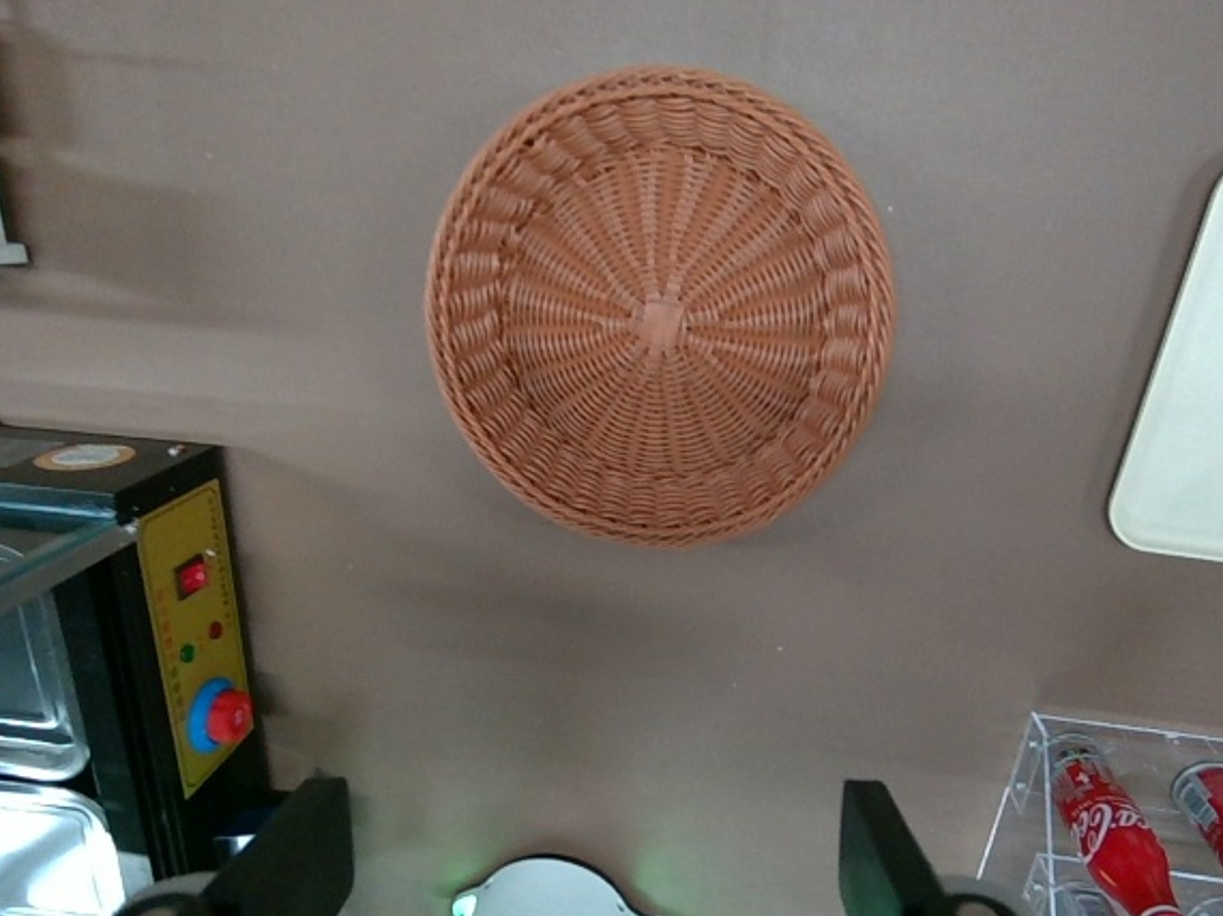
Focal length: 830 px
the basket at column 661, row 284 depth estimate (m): 0.555
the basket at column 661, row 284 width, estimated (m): 0.289
